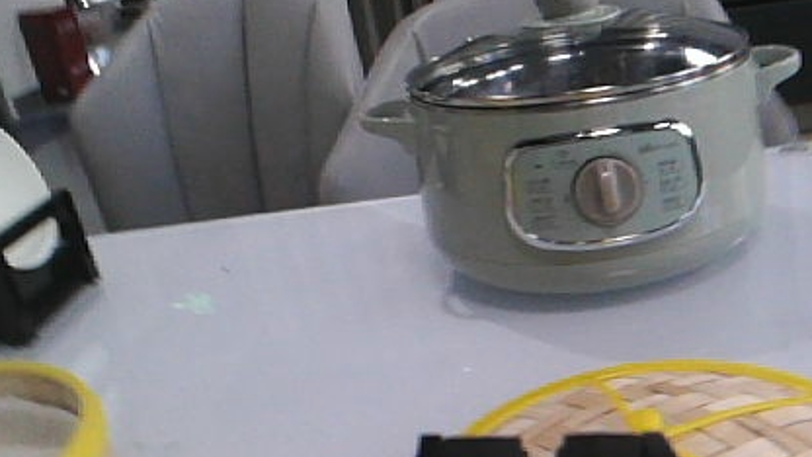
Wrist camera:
**Question:** will need to grip the electric pot, how wide is it
(Unit: centimetres)
**Answer:** roughly 25.9 cm

**Question:** I want to know how far the electric pot is from the camera. (Unit: centimetres)
**Answer:** Estimated at 56.4 cm.

